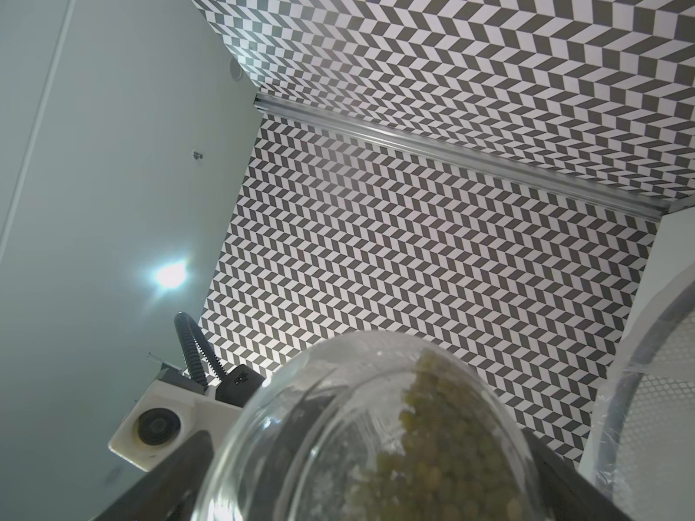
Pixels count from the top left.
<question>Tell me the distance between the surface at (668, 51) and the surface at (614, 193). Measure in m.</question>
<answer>Looks like 0.329 m.</answer>
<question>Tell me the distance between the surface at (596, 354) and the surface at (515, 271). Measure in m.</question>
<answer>Looks like 0.209 m.</answer>
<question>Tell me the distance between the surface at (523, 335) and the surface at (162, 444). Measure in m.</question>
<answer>Looks like 0.669 m.</answer>
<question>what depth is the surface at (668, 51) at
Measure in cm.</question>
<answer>I'd say 33.9 cm.</answer>
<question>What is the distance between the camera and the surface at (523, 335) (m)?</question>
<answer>Maybe 0.628 m.</answer>
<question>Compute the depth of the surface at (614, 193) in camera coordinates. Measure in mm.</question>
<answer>Close to 601 mm.</answer>
